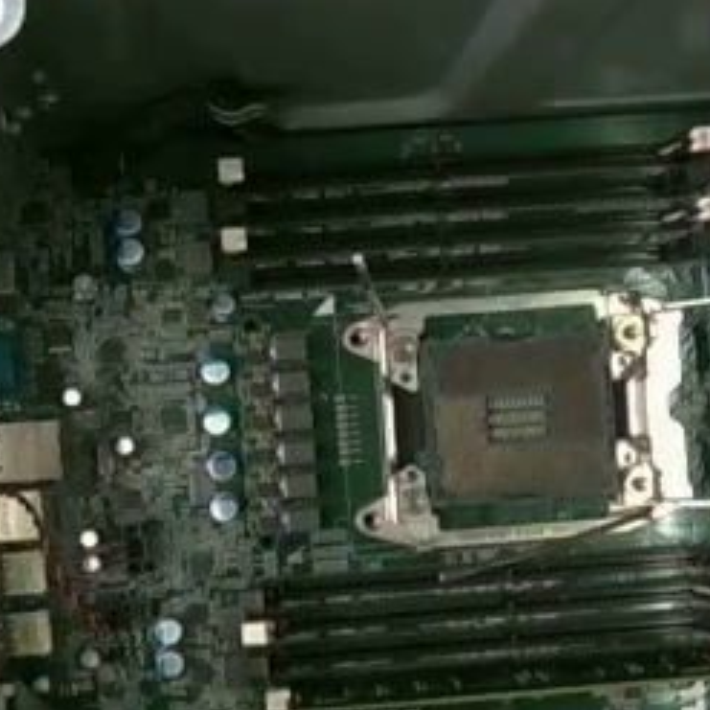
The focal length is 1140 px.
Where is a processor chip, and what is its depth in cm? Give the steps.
Location: (524, 423)
Endpoints: (429, 424), (610, 414)
Span in the image = √((610 - 429)² + (424 - 414)²) = 181 px
Real span ≈ 5.6 cm
Distance from the camera = focal length · real span / span in the image = 1140 · 5.6 / 181 = 35.3 cm
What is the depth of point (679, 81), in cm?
32.7
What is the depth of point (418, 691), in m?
0.339
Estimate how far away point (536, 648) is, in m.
0.349
